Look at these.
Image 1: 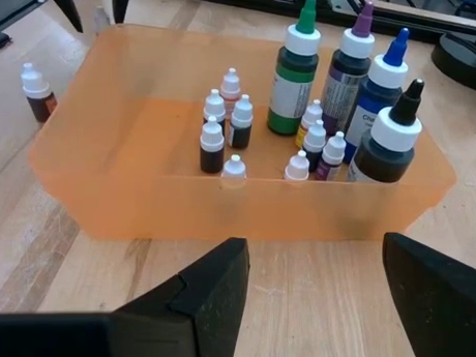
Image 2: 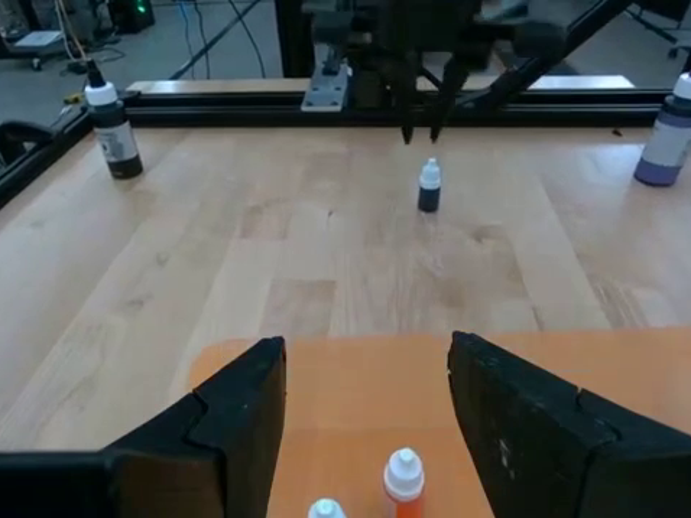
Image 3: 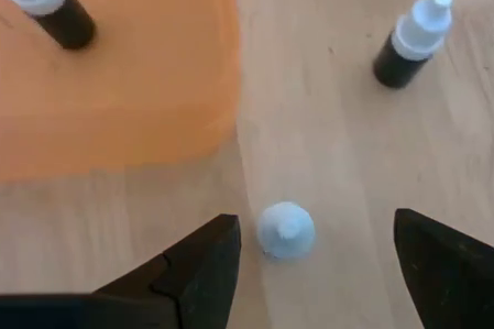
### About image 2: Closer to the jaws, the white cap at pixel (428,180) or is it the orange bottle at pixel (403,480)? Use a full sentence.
If you compare the white cap at pixel (428,180) and the orange bottle at pixel (403,480), the one nearest the gripper jaws is the orange bottle.

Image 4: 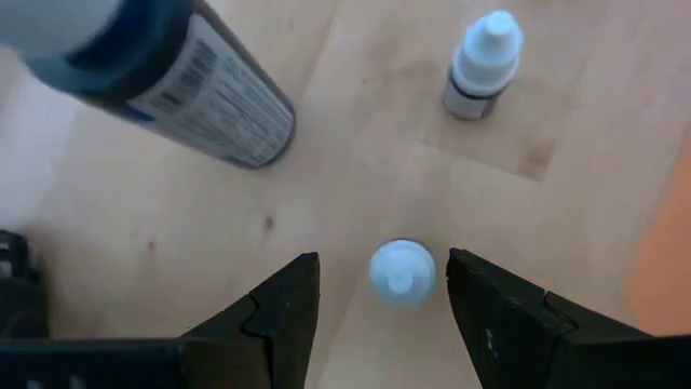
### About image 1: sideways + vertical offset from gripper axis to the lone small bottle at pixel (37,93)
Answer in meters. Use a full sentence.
The horizontal and vertical correction to target the lone small bottle at pixel (37,93) is 0.207 m to the left and 0.034 m up.

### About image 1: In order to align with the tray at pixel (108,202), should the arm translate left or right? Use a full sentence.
To line up with the tray at pixel (108,202), the gripper must shift left.

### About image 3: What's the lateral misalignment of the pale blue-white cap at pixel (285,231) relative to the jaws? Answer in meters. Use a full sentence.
Compared with the fingertips, the pale blue-white cap at pixel (285,231) sits off to the side by 0.010 m to the left.

